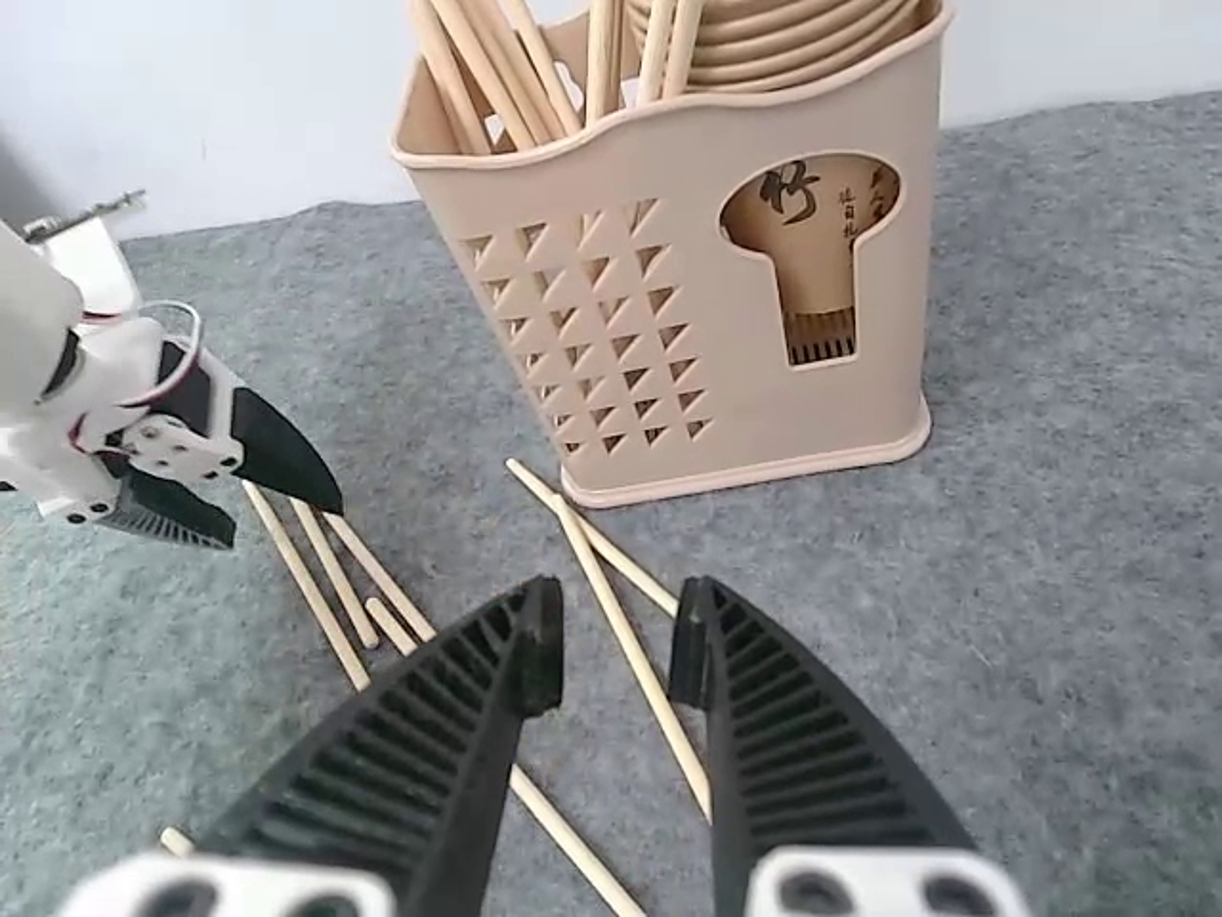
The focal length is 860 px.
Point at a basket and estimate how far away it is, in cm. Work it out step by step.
Pixel: (631, 325)
Opposite edges: (473, 292), (928, 232)
Span in the image = √((928 − 473)² + (292 − 232)²) = 459 px
True span ≈ 13.2 cm
Distance = focal length × true span ÷ span in the image = 860 × 13.2 ÷ 459 = 24.7 cm
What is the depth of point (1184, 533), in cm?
27.1
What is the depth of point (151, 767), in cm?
31.3
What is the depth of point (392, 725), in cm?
9.5
